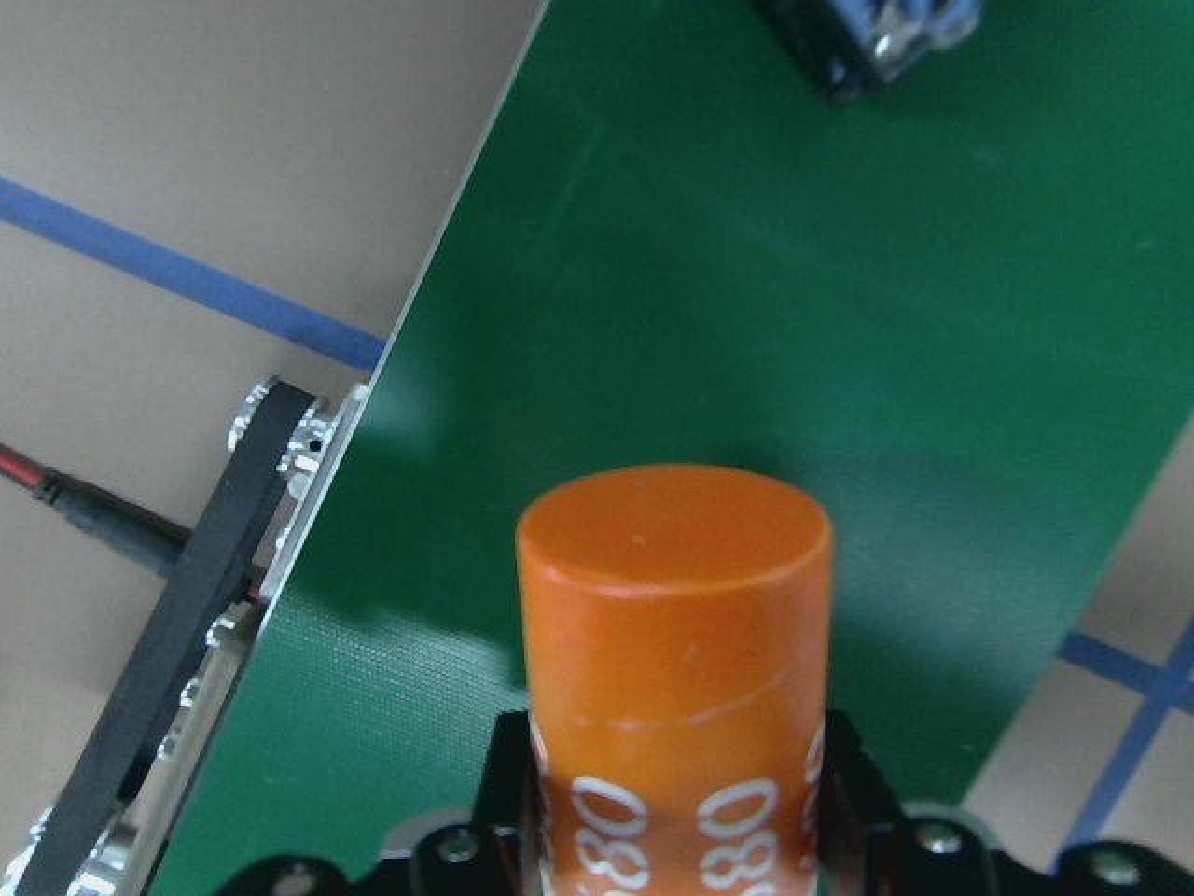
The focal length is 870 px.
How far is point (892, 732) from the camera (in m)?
0.182
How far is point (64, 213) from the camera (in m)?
0.224
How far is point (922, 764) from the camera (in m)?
0.183
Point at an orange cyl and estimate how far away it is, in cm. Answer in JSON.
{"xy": [678, 579], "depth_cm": 11.2}
